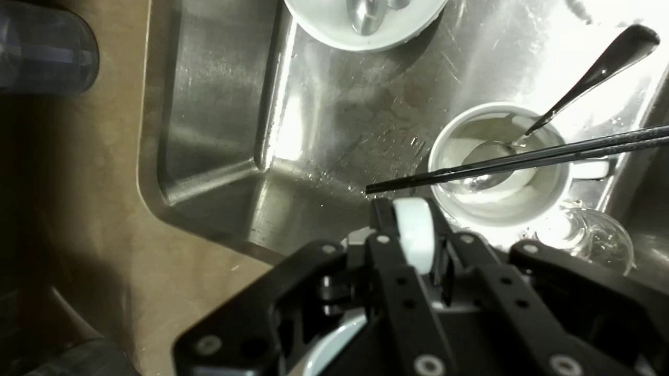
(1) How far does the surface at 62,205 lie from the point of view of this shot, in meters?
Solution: 0.34 metres
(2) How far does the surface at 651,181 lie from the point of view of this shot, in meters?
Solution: 0.33 metres
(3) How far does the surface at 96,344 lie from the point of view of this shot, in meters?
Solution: 0.35 metres
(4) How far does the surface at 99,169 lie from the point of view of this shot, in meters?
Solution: 0.31 metres
